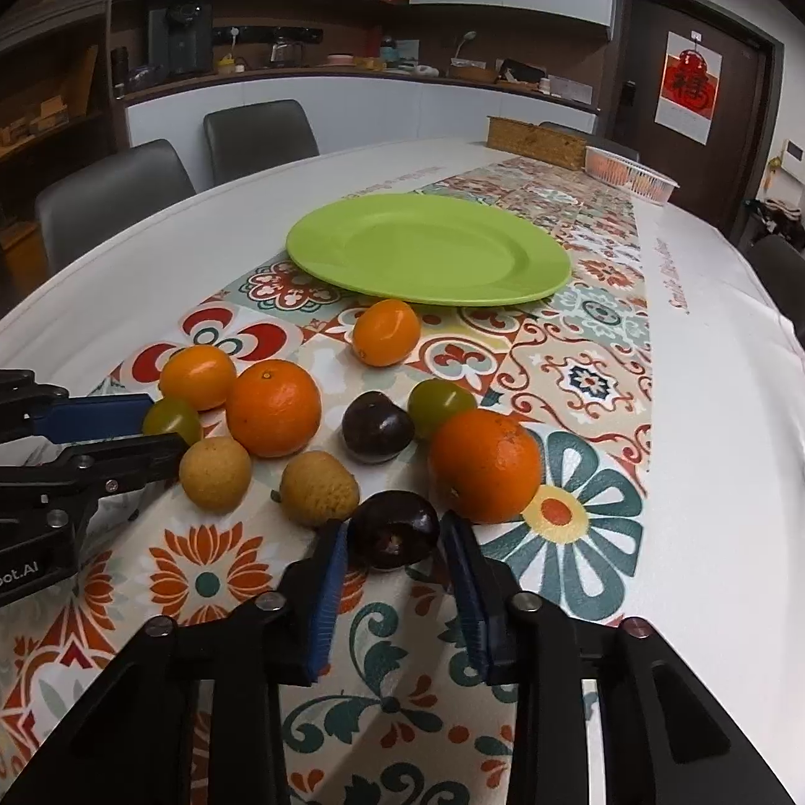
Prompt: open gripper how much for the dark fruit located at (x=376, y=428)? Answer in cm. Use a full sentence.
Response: The breadth of the dark fruit located at (x=376, y=428) is about 2.7 cm.

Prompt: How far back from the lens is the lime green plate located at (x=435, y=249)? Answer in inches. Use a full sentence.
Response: From the lens, the lime green plate located at (x=435, y=249) is about 11.0 in away.

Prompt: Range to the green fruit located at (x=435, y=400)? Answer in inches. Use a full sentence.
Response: The green fruit located at (x=435, y=400) is at a depth of 5.8 in.

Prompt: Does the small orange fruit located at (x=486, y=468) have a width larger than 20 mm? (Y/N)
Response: Y

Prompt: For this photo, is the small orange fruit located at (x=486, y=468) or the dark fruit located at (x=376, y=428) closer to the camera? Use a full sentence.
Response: Out of the small orange fruit located at (x=486, y=468) and the dark fruit located at (x=376, y=428), closest to the camera is the small orange fruit.

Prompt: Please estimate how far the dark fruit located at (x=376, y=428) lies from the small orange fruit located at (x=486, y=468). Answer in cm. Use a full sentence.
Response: The vector from the dark fruit located at (x=376, y=428) to the small orange fruit located at (x=486, y=468) has a length of 4.5 cm.

